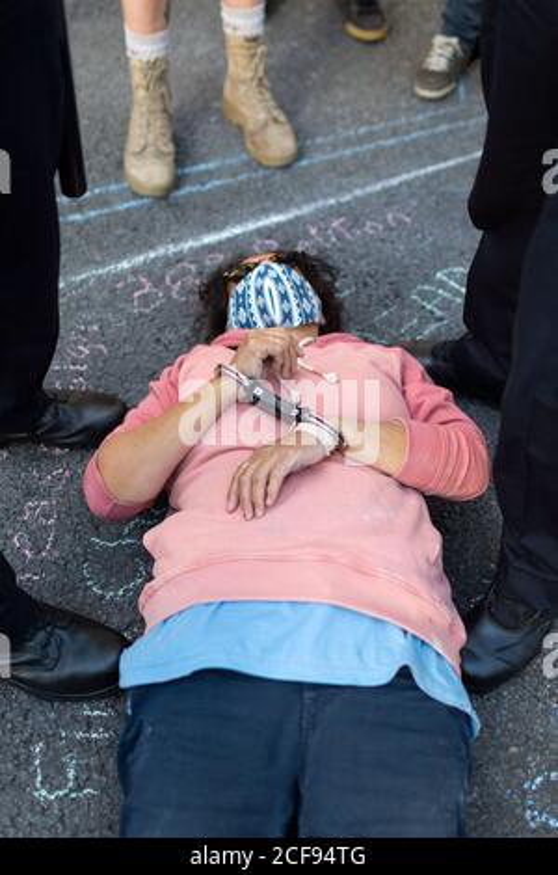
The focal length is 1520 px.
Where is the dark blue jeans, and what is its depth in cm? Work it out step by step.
Location: (291, 760)
Endpoints: (119, 756), (465, 764)
Size in pixels = sqrt((465 - 119)**2 + (764 - 756)**2) = 346 px
Physical size ~ 41.9 cm
Distance from the camera = focal length * physical size / size in pixels = 1520 * 41.9 / 346 = 184.1 cm
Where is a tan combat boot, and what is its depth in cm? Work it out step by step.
Location: (151, 131)
Endpoints: (149, 62), (151, 196)
Size in pixels = sqrt((151 - 149)**2 + (196 - 62)**2) = 134 px
Physical size ~ 25.7 cm
Distance from the camera = focal length * physical size / size in pixels = 1520 * 25.7 / 134 = 291.5 cm
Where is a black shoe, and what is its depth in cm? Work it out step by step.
Location: (451, 371)
Endpoints: (402, 341), (499, 403)
Size in pixels = sqrt((499 - 402)**2 + (403 - 341)**2) = 115 px
Physical size ~ 19.1 cm
Distance from the camera = focal length * physical size / size in pixels = 1520 * 19.1 / 115 = 252.5 cm
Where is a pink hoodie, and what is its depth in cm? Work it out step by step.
Location: (315, 503)
Endpoints: (88, 503), (486, 484)
Size in pixels = sqrt((486 - 88)**2 + (503 - 484)**2) = 398 px
Physical size ~ 52.0 cm
Distance from the camera = focal length * physical size / size in pixels = 1520 * 52.0 / 398 = 198.6 cm
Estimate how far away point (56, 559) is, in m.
2.286
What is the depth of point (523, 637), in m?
2.119
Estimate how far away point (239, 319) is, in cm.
222.5
